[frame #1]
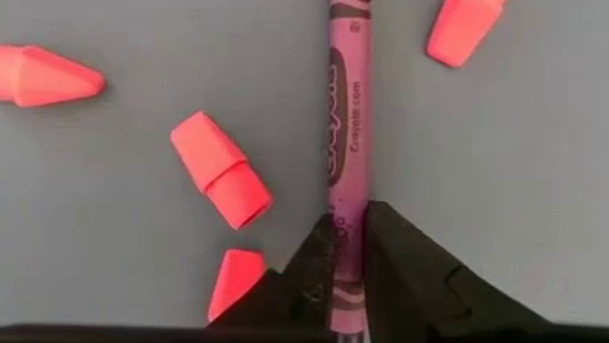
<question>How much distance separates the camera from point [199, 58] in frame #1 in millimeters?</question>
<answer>Roughly 103 millimetres</answer>
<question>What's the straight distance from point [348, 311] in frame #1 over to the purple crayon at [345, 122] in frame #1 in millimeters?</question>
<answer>Roughly 36 millimetres</answer>
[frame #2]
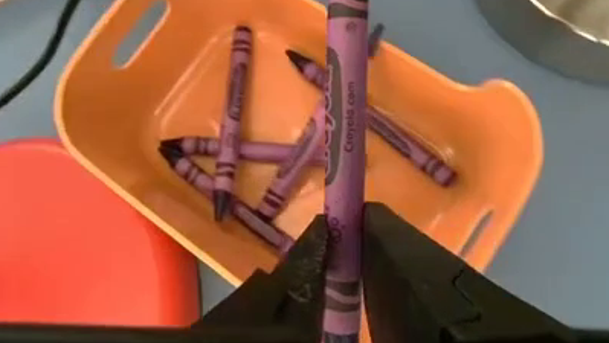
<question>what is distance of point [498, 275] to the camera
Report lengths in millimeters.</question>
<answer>Roughly 207 millimetres</answer>
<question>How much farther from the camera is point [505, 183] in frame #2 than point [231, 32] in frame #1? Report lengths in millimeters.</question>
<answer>63 millimetres</answer>
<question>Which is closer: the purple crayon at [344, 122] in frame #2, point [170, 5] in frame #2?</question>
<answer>The purple crayon at [344, 122] in frame #2</answer>
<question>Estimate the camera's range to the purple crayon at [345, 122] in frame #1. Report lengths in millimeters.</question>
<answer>Roughly 100 millimetres</answer>
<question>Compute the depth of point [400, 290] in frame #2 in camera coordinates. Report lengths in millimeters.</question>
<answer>Roughly 72 millimetres</answer>
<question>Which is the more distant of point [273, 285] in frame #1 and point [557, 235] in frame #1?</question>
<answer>Point [557, 235] in frame #1</answer>
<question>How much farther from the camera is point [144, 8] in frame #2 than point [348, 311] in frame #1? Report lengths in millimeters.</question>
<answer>93 millimetres</answer>
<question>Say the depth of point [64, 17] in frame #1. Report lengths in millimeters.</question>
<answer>Roughly 98 millimetres</answer>
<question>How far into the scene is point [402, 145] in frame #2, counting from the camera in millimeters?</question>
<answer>Roughly 209 millimetres</answer>
